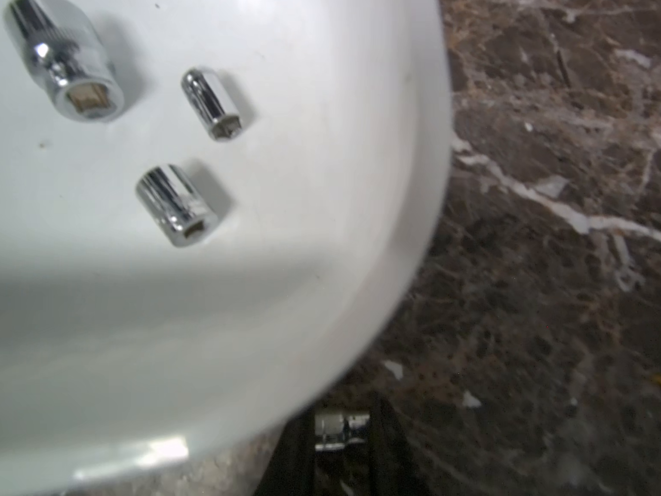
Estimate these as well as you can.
Question: Is the short chrome socket at pixel <63, 53> closer to the image's right edge than to its left edge?
Answer: No.

Question: If every pixel's x were replaced by width minus x, which side would the short chrome socket at pixel <63, 53> land on, left or right?
Answer: Right.

Question: Suppose you stand behind the camera facing the same way. Which shoulder, left or right, is the small socket at pixel <206, 93> farther from?
Answer: Right.

